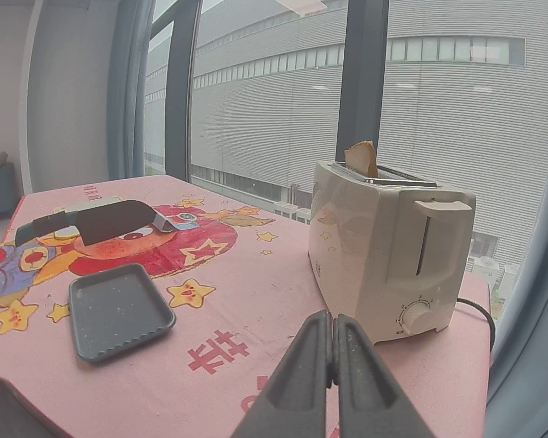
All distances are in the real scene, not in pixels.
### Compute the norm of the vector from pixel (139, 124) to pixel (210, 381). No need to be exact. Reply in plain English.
Approximately 2.43 meters.

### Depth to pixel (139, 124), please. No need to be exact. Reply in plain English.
I'd estimate 2.07 meters.

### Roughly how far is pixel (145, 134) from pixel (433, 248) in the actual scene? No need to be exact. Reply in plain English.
Somewhere around 2.63 meters.

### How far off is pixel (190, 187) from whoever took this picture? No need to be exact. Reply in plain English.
About 0.87 meters from the camera.

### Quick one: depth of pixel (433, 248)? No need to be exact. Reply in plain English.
Pixel (433, 248) sits about 0.18 meters away.

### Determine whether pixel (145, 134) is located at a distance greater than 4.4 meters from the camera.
no

